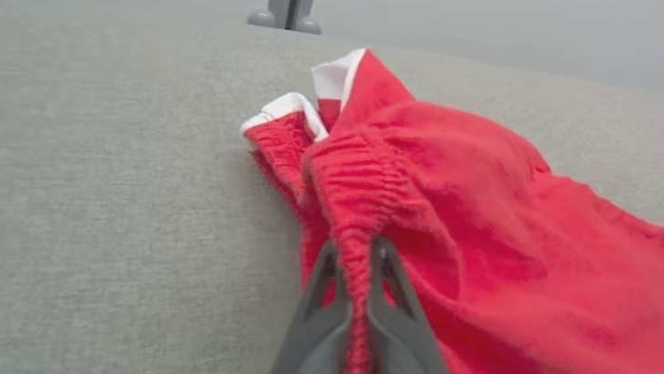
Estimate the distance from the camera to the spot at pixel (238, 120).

27cm

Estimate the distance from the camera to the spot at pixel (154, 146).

24cm

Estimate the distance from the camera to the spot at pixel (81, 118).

25cm

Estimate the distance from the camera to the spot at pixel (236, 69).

32cm

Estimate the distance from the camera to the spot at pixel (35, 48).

29cm

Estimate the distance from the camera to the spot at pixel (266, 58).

34cm

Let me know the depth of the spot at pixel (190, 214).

22cm

